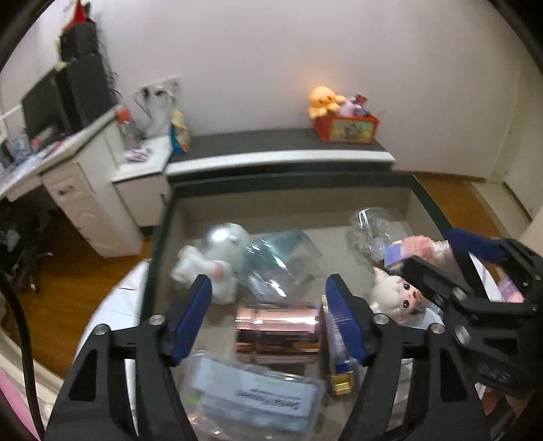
Of the white plush seen at (217, 258) and the shiny rose-gold cylinder seen at (277, 334), the one in front from the camera's view is the shiny rose-gold cylinder.
The depth at the labelled plastic packet seen at (258, 397) is 0.092 metres.
The small doll seen at (397, 295) is at a depth of 0.123 metres.
In camera coordinates, the spot at (317, 294) has a depth of 0.170 metres.
The dark-rimmed bin seen at (160, 237) lies at roughly 0.160 metres from the camera.
